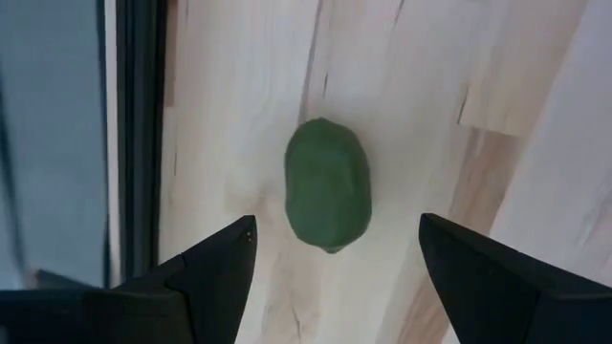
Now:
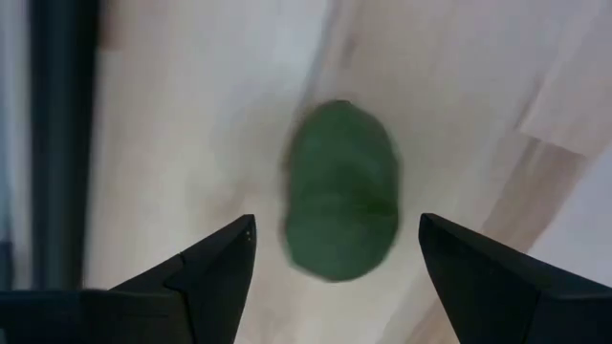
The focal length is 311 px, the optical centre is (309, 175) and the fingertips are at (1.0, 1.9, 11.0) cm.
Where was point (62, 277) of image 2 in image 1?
[143, 271]
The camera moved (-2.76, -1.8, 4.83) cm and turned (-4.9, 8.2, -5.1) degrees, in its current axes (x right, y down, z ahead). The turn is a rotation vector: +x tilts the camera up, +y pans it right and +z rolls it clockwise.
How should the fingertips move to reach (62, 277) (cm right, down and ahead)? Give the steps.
Same point in image 1: (143, 271)
Lens distortion: small
Corrected for the turn = (143, 271) rotated by (4.9, -8.2, 5.1) degrees = (78, 232)
Shift in y = 232 − 277 = -45 px
Pixels from centre = 232 − 175 = 57 px
Depth = (focal length × move down − pixels from centre × move ahead) / shift = (311 × (-1.8) − 57 × 4.83) / (-45) = (-559.8 − 275.31) / (-45) = -835.11 / (-45) = 18.6 cm
Right of the camera ≈ -15.0 cm
Down from the camera ≈ 6.2 cm
Offset = (right, down, depth) − fingertips = (-15.0, 6.2, 18.6) − (1.0, 1.9, 11.0) = (-16.0, 4.3, 7.6) cm
Between the fingers? no
